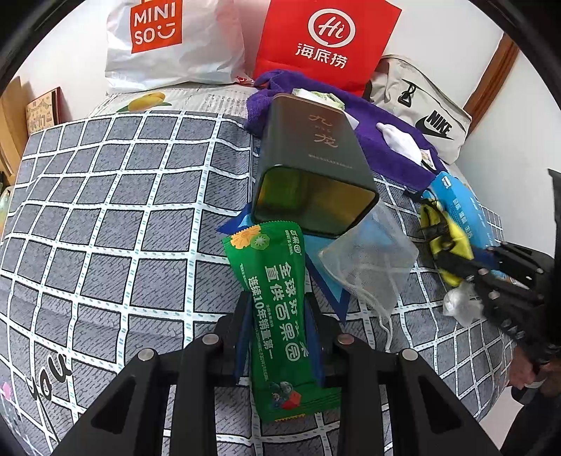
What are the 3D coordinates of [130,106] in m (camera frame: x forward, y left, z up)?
(0.212, 0.214, 0.201)

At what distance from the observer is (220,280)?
0.429 ft

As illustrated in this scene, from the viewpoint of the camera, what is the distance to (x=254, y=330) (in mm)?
114

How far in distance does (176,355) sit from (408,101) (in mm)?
542

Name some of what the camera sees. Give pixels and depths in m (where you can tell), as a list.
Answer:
- red bag [326,39]
- white Miniso bag [168,39]
- mesh drawstring bag [372,260]
- white glove [400,139]: 0.282 m
- dark green tin [312,168]: 0.119 m
- checked bedcover [105,210]: 0.133 m

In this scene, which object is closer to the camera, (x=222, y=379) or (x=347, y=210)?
(x=222, y=379)

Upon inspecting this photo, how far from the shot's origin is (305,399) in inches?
3.69

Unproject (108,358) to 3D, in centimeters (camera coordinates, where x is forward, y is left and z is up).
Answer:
(8.5, 10.0, -6.8)

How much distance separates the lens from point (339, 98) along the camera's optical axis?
1.089 feet

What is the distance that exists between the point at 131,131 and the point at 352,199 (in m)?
0.225

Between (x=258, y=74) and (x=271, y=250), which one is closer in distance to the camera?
(x=271, y=250)

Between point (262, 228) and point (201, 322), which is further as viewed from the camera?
point (262, 228)

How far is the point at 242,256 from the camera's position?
13.2 cm

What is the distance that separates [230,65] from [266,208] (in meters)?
0.306

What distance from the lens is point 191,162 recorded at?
0.555 ft

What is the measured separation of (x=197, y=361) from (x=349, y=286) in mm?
119

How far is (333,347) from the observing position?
0.076 metres

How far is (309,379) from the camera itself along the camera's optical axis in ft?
0.324
